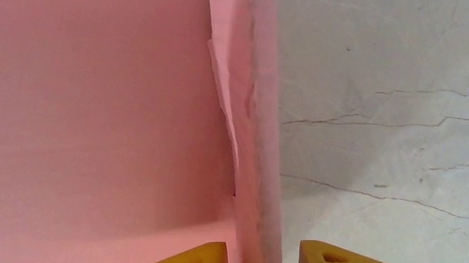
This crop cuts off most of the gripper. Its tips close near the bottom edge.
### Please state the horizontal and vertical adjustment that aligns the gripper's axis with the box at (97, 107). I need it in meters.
To center the box at (97, 107) on the tool axis, the gripper moves 0.043 m left and 0.035 m up.

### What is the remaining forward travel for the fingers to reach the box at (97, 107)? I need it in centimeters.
Along the tool axis, the box at (97, 107) sits beyond the tool tip by 1.8 cm.

